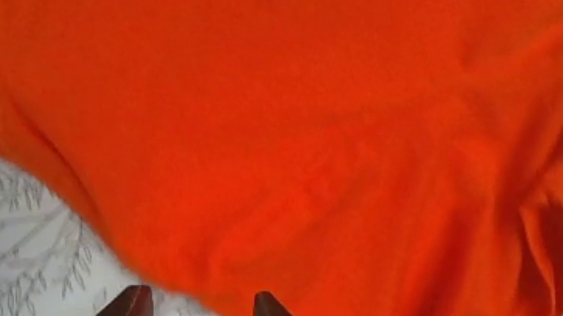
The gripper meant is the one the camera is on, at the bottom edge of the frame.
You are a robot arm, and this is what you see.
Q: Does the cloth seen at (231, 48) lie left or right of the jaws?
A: right
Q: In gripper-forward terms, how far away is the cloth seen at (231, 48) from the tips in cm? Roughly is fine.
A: roughly 11 centimetres
